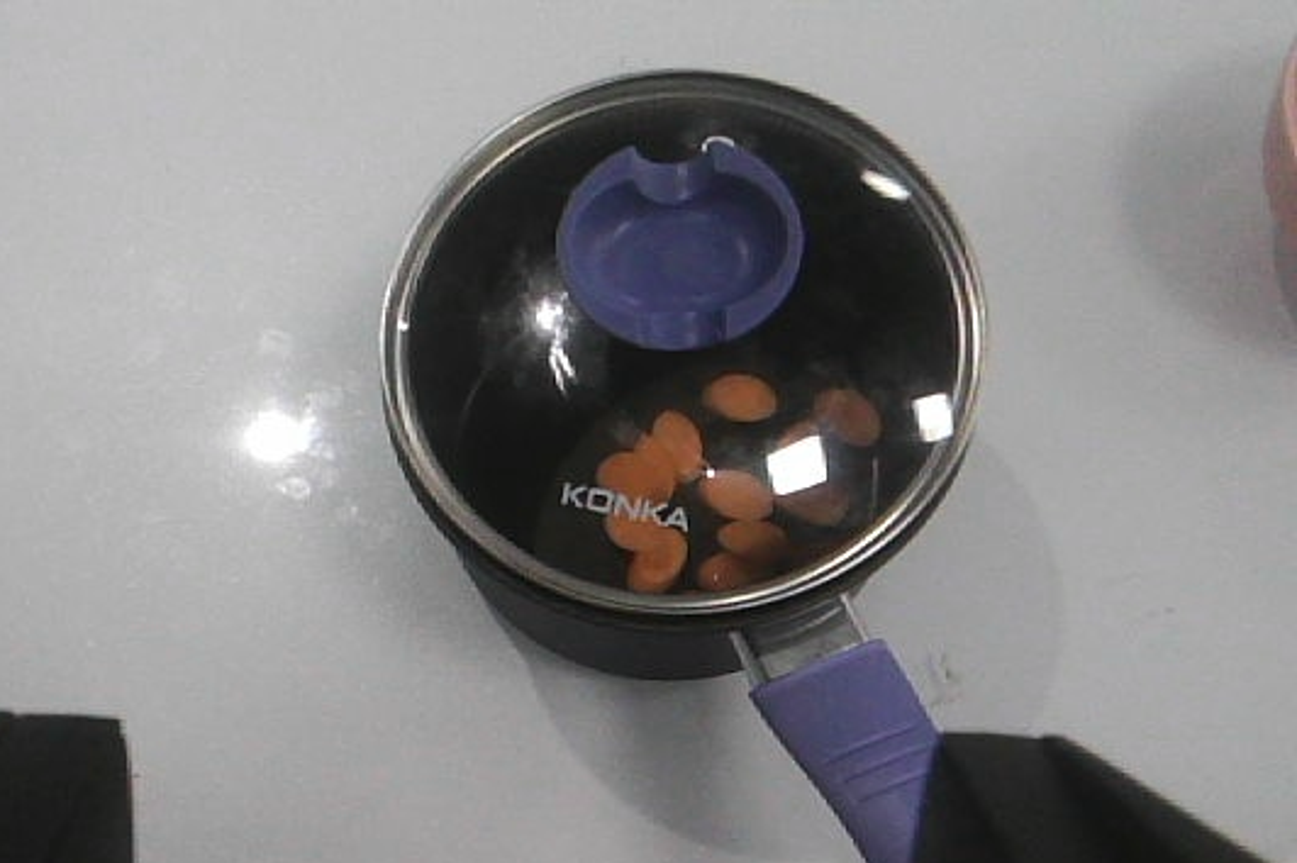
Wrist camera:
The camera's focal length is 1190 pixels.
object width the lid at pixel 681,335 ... 17cm.
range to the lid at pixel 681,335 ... 30cm.
